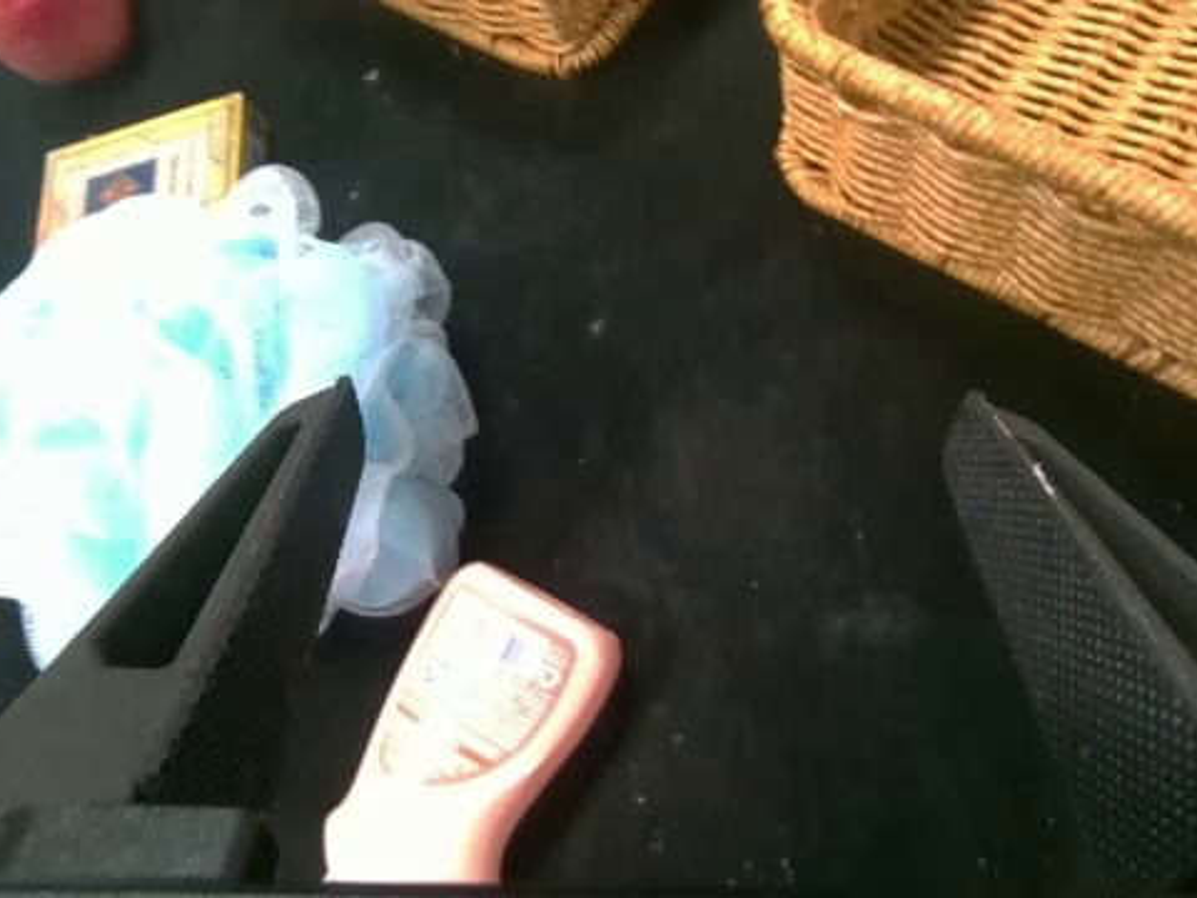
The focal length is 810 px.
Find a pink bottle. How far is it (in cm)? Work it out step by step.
Pixel: (475, 724)
Opposite edges: (382, 710), (543, 791)
Size in pixels = √((543 − 382)² + (791 − 710)²) = 180 px
Real size ≈ 5.1 cm
Depth = focal length × real size / size in pixels = 810 × 5.1 / 180 = 22.9 cm
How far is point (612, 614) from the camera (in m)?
0.24
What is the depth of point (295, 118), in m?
0.34
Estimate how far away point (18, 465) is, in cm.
19.0
